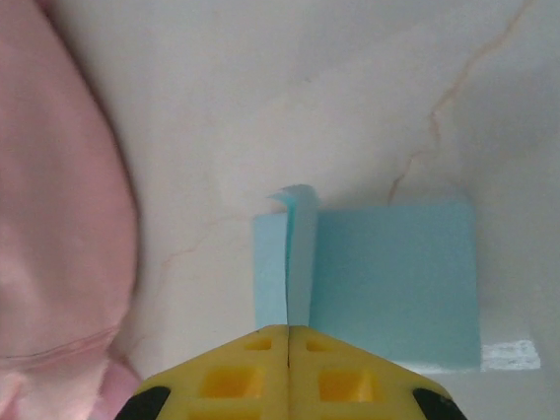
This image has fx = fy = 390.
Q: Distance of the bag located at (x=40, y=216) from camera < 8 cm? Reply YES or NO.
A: NO
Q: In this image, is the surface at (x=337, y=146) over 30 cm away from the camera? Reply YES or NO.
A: NO
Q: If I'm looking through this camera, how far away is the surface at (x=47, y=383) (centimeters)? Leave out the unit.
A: 17.5
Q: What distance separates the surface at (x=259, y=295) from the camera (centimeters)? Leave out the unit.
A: 16.7
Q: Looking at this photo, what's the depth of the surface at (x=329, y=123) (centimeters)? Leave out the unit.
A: 13.9
